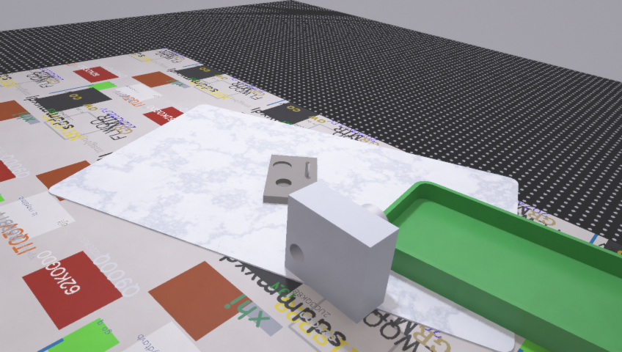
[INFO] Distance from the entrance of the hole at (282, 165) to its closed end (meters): 0.004
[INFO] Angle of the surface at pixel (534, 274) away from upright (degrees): 90
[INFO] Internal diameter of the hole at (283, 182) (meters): 0.024
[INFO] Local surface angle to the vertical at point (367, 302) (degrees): 0
